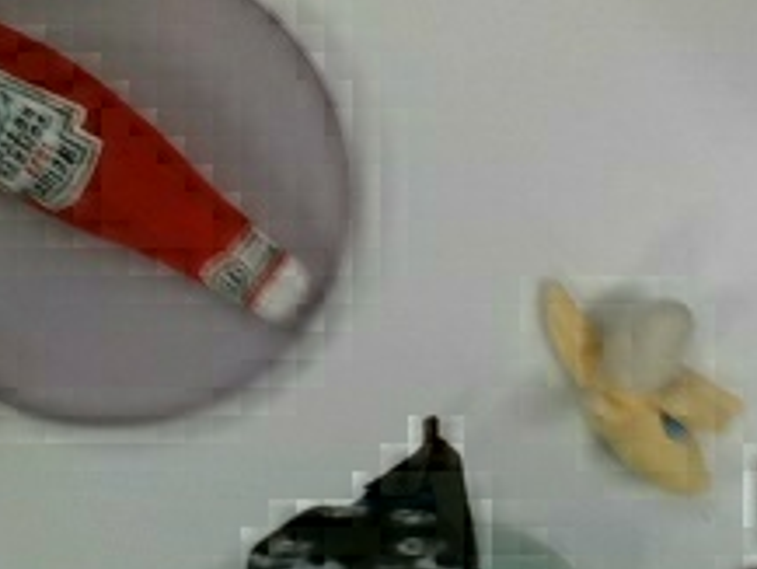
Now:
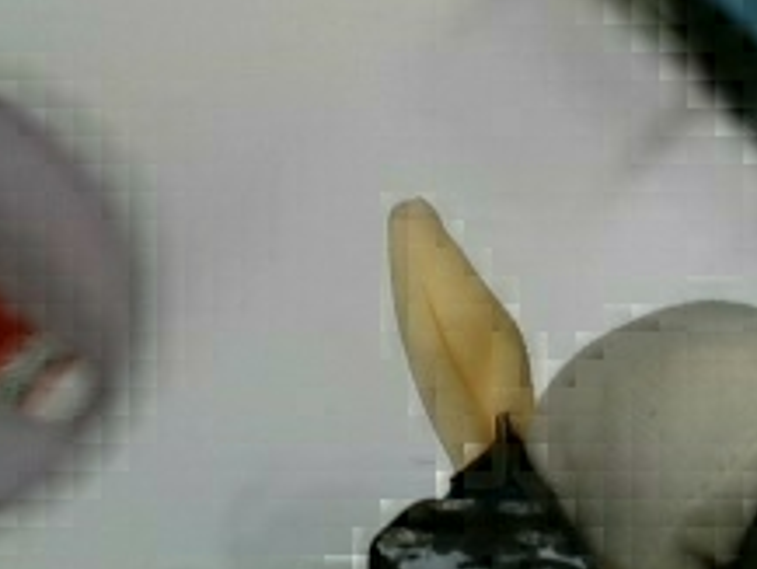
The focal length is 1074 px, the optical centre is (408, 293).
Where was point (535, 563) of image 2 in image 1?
on the gripper
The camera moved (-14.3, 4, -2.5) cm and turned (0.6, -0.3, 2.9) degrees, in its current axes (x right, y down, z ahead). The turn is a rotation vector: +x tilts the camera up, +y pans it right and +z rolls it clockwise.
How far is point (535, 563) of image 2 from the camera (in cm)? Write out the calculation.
In image 1: it moves with the camera, so can't triangulate
Depth by eye ≈ 11.5 cm
